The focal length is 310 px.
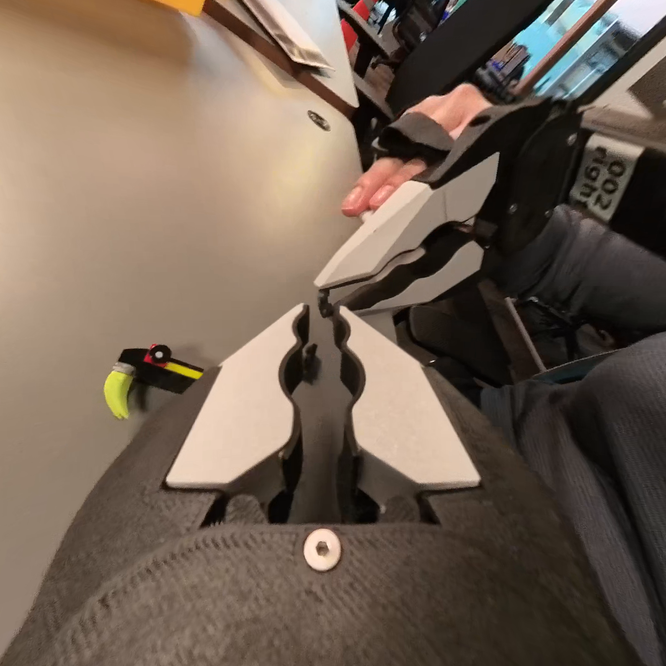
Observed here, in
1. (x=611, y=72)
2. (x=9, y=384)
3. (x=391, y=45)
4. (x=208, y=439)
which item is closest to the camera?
(x=208, y=439)

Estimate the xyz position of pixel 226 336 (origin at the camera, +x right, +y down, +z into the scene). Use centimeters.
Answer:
(-6.1, 0.2, 17.4)

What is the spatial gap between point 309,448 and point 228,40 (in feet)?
1.530

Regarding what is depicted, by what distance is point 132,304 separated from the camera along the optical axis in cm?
15.2

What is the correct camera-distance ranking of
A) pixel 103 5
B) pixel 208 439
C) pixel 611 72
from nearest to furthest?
pixel 208 439 → pixel 103 5 → pixel 611 72

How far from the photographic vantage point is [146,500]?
0.059 m

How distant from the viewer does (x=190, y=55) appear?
0.301 metres

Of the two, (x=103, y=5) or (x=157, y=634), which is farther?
(x=103, y=5)

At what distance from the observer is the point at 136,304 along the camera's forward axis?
6.03 inches

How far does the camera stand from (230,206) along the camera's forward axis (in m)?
0.229

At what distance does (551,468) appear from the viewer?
252 millimetres

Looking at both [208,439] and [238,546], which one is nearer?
[238,546]

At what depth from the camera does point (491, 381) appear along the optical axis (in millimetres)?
480

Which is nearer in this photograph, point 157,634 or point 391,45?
point 157,634

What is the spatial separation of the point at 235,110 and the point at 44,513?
342 millimetres

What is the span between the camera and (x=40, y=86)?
0.606 feet

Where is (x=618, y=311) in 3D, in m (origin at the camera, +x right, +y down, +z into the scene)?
(0.305, -0.022, 0.338)

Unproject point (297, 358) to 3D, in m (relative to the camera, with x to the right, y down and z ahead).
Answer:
(-0.012, 0.008, 0.102)

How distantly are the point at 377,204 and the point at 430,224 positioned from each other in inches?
1.17

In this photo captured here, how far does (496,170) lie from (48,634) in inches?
7.90

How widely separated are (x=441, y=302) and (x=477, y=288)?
0.588 m

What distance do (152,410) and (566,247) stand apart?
1.348 feet

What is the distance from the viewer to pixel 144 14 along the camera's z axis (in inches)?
11.41
